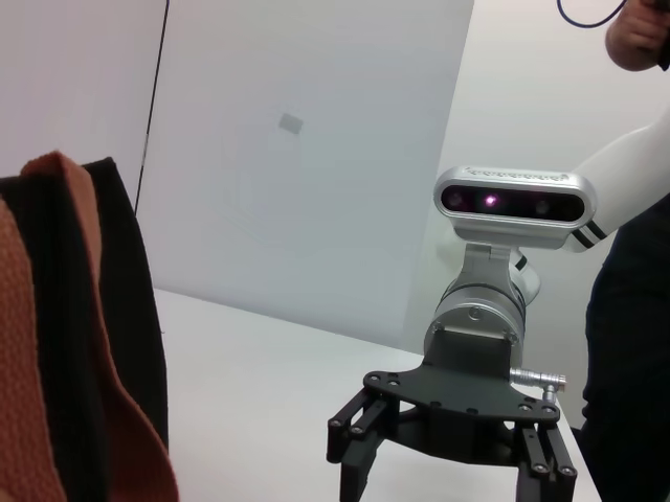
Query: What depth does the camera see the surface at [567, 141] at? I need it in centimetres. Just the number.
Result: 171.9
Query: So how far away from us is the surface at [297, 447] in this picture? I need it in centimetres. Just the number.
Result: 52.5
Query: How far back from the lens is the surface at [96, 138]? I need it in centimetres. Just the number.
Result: 77.3
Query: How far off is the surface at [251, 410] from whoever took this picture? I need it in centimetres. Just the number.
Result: 57.5
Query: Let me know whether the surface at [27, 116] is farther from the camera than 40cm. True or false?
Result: true
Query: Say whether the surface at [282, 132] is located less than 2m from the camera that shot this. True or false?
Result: true
